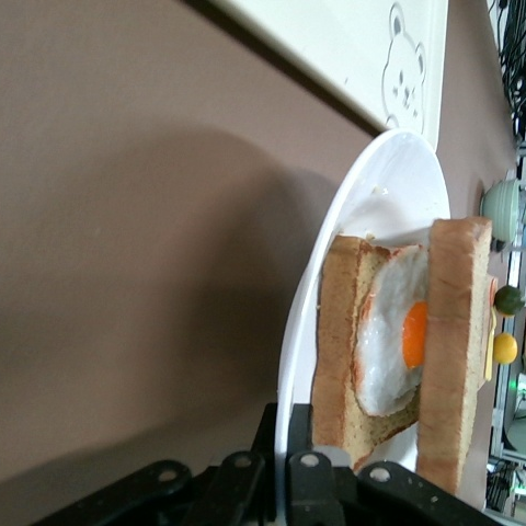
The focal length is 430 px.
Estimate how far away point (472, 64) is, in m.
0.64
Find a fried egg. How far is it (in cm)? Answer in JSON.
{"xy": [389, 355], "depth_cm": 20.1}
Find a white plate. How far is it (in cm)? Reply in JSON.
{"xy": [391, 196], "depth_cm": 22.5}
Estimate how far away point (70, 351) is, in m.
0.13
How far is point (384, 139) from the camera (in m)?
0.17
